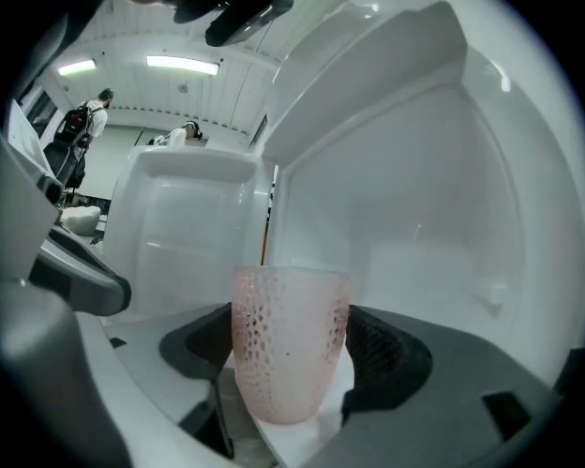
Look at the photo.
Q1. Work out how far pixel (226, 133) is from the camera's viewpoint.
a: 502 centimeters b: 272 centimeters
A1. b

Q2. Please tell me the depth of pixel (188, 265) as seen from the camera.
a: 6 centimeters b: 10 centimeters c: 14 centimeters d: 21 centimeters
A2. d

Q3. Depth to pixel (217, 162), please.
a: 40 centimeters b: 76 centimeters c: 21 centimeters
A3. c

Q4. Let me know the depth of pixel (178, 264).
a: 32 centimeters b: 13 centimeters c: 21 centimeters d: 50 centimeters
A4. c

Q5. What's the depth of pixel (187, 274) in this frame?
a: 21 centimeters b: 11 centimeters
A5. a

